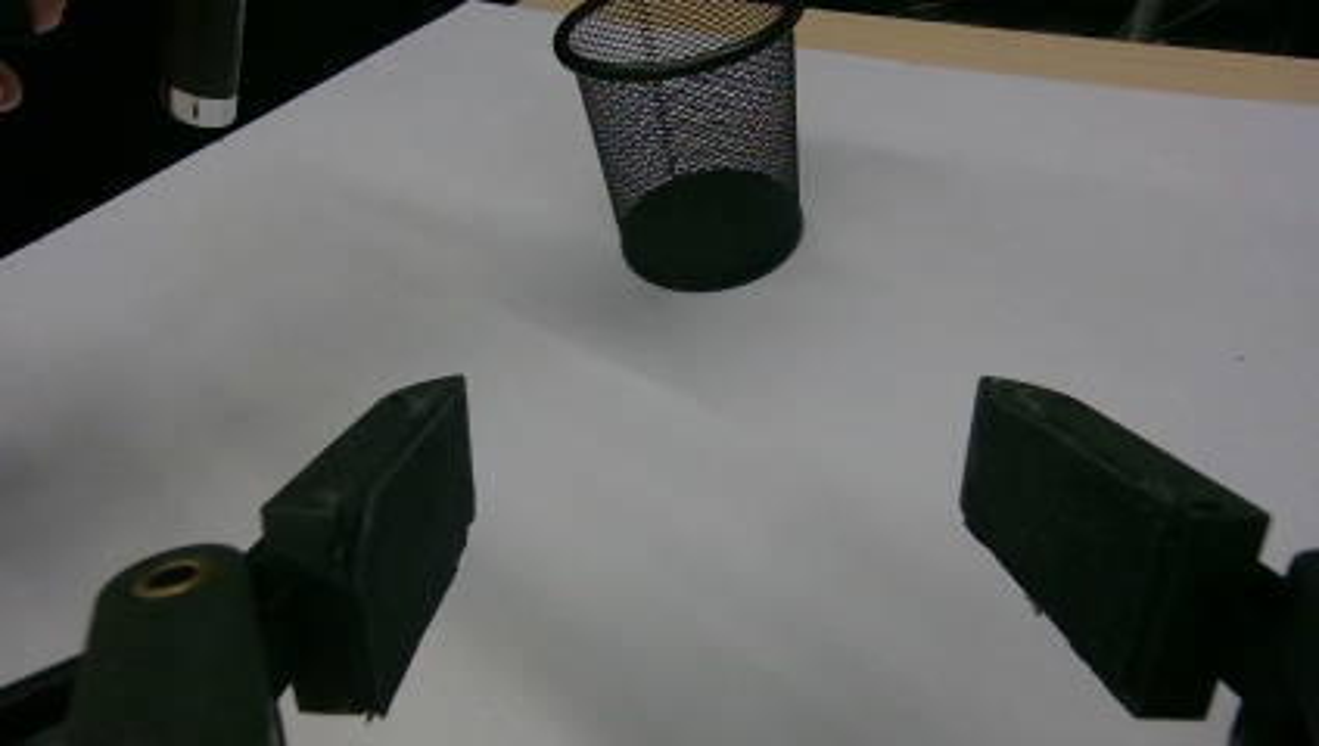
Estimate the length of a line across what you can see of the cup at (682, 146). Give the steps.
Real size ≈ 7.5 cm
Opposite edges: (595, 146), (794, 146)
Size in the image = 794 − 595 = 199 px
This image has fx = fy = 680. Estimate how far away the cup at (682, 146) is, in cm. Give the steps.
Depth = focal length × real size ÷ size in the image = 680 × 7.5 ÷ 199 = 25.6 cm
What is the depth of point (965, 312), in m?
0.252
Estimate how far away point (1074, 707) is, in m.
0.163
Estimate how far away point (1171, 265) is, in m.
0.248
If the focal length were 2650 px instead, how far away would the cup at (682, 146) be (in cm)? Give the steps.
Depth = focal length × real size ÷ size in the image = 2650 × 7.5 ÷ 199 = 99.9 cm
